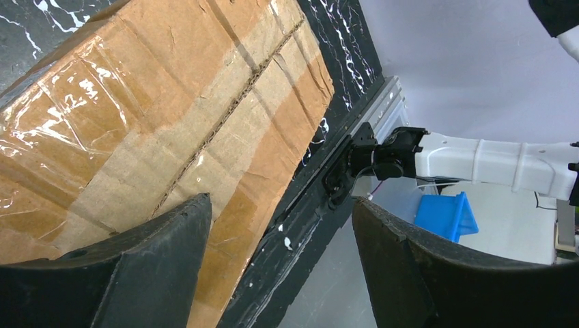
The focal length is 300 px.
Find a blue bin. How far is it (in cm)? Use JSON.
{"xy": [445, 216], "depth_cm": 78.9}
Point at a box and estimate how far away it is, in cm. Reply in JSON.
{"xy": [167, 111], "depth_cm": 13.0}
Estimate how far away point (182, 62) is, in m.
0.135
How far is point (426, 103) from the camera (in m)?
0.749
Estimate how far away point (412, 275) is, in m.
0.080
